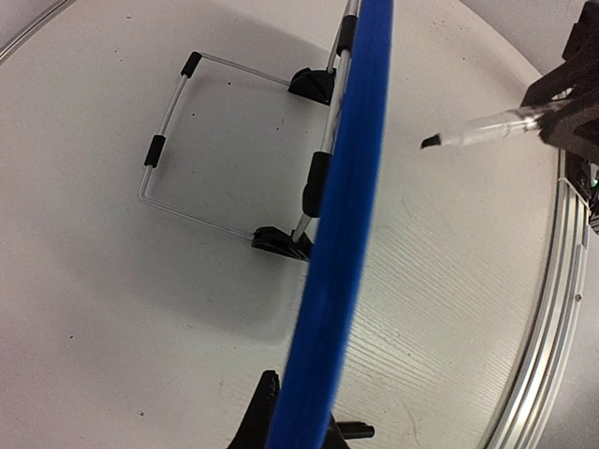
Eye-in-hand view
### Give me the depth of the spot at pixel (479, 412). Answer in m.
The depth is 0.257 metres.

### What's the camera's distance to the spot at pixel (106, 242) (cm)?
Around 22.7 centimetres.

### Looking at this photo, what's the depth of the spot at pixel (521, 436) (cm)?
The camera is 24.7 centimetres from the spot at pixel (521, 436).

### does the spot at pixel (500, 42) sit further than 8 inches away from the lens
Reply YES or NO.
YES.

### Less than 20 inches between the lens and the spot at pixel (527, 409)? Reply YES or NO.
YES.

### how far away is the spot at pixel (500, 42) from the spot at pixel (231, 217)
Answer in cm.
My estimate is 59.5 centimetres.

